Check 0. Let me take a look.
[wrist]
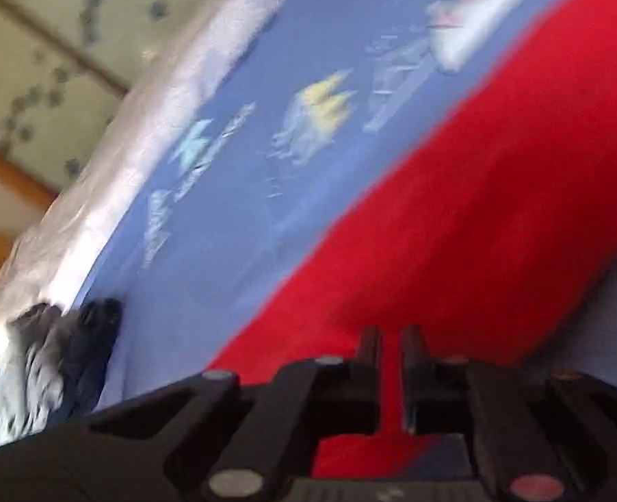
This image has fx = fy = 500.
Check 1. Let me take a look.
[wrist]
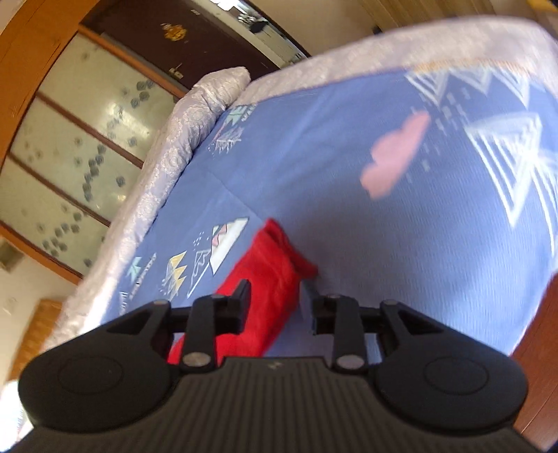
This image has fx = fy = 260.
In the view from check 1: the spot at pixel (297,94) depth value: 43.7 centimetres.
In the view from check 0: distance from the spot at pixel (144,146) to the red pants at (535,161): 90.7 centimetres.
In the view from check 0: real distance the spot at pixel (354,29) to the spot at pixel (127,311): 44.3 centimetres.
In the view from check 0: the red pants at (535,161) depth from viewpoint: 16.0 centimetres.
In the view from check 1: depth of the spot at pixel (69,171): 168.7 centimetres.
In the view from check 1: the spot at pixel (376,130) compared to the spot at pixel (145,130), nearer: The spot at pixel (376,130).
